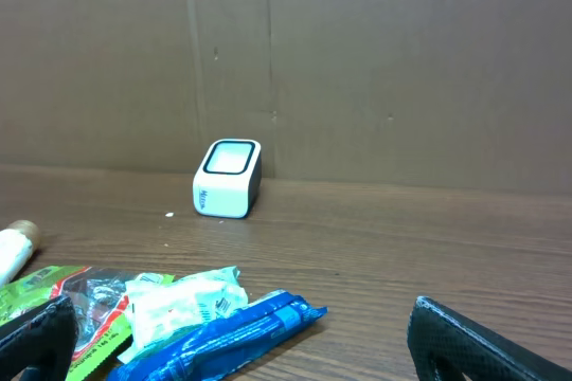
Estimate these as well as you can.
For a straight-on approach to the blue wrapper located at [235, 339], shift the end effector 0 cm to the left and 15 cm down.
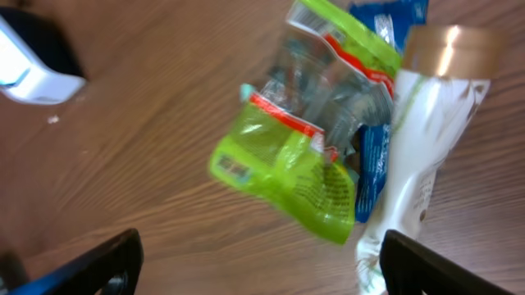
For a straight-on approach to the blue wrapper located at [389, 17], shift the end effector 10 cm to the right and 8 cm up.
